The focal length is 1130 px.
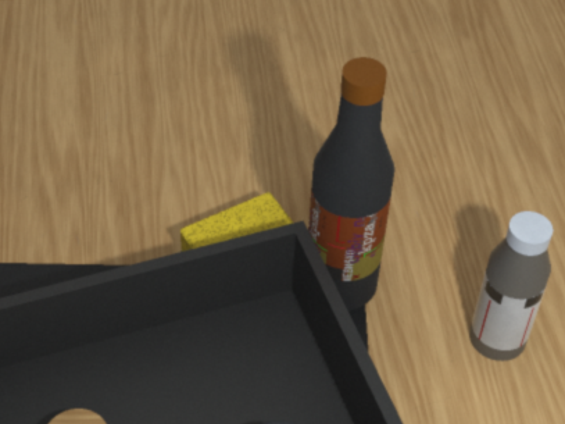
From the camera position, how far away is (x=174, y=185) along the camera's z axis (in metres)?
1.01

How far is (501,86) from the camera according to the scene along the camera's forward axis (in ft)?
3.62

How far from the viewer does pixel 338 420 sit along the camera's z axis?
0.85 metres

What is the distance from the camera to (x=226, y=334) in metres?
0.90

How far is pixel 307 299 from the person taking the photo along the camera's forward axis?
88.9 cm

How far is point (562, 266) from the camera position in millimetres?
958

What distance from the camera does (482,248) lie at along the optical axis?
96.8 centimetres

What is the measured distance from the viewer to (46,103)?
42.17 inches
